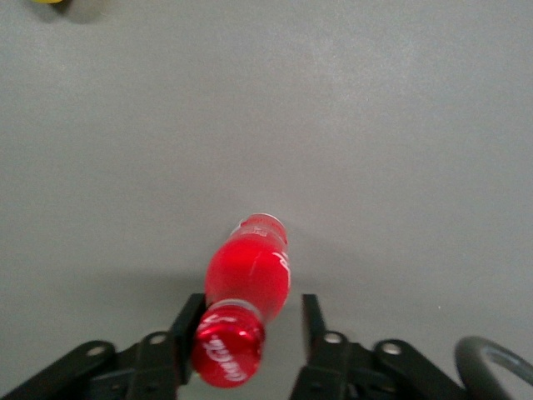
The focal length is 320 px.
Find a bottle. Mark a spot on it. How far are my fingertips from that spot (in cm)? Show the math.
Where the fingertips would meet: pixel (250, 310), depth ≈ 15.5 cm
Bottle: pixel (248, 274), depth ≈ 15.1 cm
Ahead = object depth − fingertip depth = 15.1 − 15.5 = -0.4 cm
Right of the fingertips ≈ 0.0 cm
Down from the fingertips ≈ -1.8 cm
Straight-line distance = √(ahead² + right² + down²) = √((-0.4)² + 0.0² + (-1.8)²) = 1.8 cm
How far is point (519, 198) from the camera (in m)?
0.295
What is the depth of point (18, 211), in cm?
30.1
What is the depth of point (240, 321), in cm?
11.3
